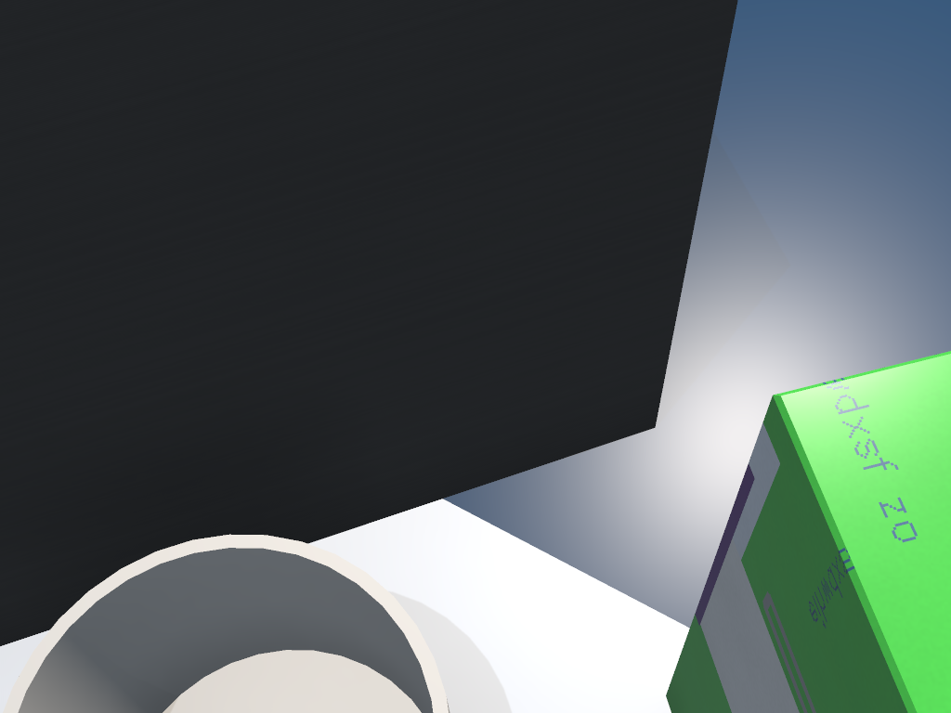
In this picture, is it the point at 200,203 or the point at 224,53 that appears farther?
the point at 200,203

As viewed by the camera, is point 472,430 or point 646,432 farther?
point 646,432

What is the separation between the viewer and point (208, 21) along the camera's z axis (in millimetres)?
182

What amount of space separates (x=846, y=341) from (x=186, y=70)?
0.242 m

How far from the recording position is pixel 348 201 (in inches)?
8.96

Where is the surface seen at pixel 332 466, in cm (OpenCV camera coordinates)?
(-3.5, 2.7, 31.2)

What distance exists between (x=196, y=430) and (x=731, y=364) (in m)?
0.165

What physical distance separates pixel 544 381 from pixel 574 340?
0.017 metres

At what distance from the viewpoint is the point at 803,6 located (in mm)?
439

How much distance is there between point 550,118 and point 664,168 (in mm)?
36

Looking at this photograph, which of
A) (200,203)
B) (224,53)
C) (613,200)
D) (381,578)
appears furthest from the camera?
(381,578)

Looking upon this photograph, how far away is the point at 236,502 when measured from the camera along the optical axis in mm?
311

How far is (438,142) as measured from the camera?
0.729 feet

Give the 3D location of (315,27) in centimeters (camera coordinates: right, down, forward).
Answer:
(-2.4, -5.0, 19.0)

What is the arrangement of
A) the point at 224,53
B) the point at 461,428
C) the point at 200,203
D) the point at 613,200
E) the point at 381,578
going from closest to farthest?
the point at 224,53 < the point at 200,203 < the point at 613,200 < the point at 461,428 < the point at 381,578

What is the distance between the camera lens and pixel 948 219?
1.287 feet

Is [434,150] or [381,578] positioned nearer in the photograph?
[434,150]

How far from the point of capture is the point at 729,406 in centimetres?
36.3

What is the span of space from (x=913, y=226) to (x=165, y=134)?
267mm

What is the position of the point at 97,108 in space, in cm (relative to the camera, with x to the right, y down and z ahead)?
(-5.7, -3.7, 18.9)

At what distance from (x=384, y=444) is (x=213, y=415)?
0.052m

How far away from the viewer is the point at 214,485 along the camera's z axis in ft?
0.984

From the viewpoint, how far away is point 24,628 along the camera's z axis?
33.1cm
